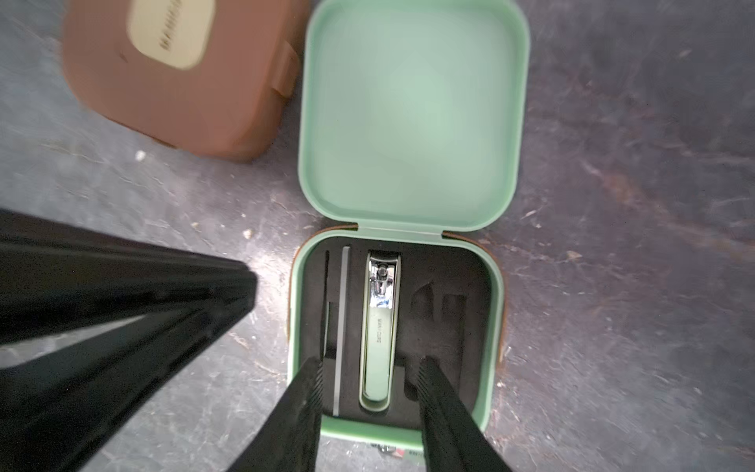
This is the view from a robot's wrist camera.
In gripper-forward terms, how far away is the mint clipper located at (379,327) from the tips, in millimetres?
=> 48 mm.
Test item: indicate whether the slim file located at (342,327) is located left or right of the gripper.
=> Left.
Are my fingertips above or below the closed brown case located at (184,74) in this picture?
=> Below.
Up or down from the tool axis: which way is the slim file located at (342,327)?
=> Down.
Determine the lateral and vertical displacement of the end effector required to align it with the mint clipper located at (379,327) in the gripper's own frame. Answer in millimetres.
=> Right by 4 mm / down by 25 mm.
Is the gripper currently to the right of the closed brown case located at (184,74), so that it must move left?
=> Yes.
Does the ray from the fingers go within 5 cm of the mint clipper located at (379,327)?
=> Yes.
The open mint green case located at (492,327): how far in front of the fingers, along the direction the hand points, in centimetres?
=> 4.2 cm.
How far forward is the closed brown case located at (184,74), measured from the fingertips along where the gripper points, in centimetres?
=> 7.9 cm.
